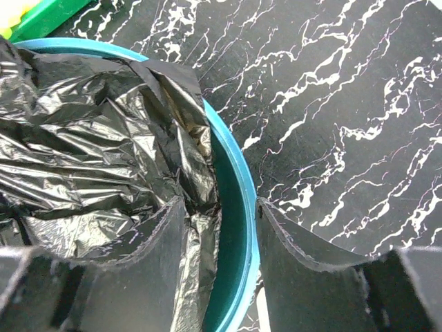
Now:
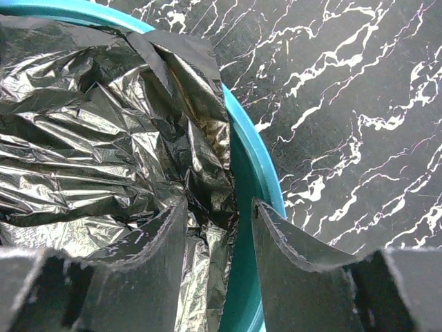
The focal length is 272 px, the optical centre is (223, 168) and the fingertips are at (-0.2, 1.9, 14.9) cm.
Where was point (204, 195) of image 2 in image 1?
[192, 189]
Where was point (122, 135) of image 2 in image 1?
[126, 141]
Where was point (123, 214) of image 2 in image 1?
[128, 209]
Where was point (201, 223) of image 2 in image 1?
[191, 214]
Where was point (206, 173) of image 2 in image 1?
[193, 171]
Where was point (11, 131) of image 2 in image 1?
[39, 141]
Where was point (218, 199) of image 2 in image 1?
[204, 192]
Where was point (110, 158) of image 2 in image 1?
[117, 160]
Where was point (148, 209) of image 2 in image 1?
[148, 204]
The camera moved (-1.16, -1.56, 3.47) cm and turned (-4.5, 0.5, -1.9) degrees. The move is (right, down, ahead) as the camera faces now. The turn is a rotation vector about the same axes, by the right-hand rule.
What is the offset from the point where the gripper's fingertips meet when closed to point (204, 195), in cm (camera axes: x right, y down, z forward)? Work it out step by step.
In image 1: (192, 189)
Lens distortion: small
Corrected for the turn = (192, 189) rotated by (4.5, -0.5, 1.9) degrees = (189, 167)
Parallax in y = 167 - 195 = -28 px
Pixels from centre = 167 - 168 = -1 px
Depth = (focal length * move down - pixels from centre * move ahead) / parallax = (272 * (-1.56) - (-1) * 3.47) / (-28) = (-424.32 - (-3.47)) / (-28) = -420.85 / (-28) = 15.0 cm
Right of the camera = (x - centre x) * depth / focal length = (204 - 223) * 15.0 / 272 = -1.0 cm
Down from the camera = (y - centre y) * depth / focal length = (195 - 168) * 15.0 / 272 = 1.5 cm
Offset = (right, down, depth) - fingertips = (-1.0, 1.5, 15.0) - (-0.2, 1.9, 14.9) = (-0.8, -0.4, 0.1) cm
Between the fingers? yes
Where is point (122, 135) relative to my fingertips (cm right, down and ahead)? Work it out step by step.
In image 1: (126, 141)
Lens distortion: small
Corrected for the turn = (126, 141) rotated by (4.5, -0.5, 1.9) degrees = (124, 116)
Parallax in y = 116 - 135 = -19 px
Pixels from centre = 116 - 168 = -52 px
Depth = (focal length * move down - pixels from centre * move ahead) / parallax = (272 * (-1.56) - (-52) * 3.47) / (-19) = (-424.32 - (-180.44)) / (-19) = -243.88 / (-19) = 12.8 cm
Right of the camera = (x - centre x) * depth / focal length = (122 - 223) * 12.8 / 272 = -4.8 cm
Down from the camera = (y - centre y) * depth / focal length = (135 - 168) * 12.8 / 272 = -1.6 cm
Offset = (right, down, depth) - fingertips = (-4.8, -1.6, 12.8) - (-0.2, 1.9, 14.9) = (-4.6, -3.5, -2.1) cm
Between the fingers? no
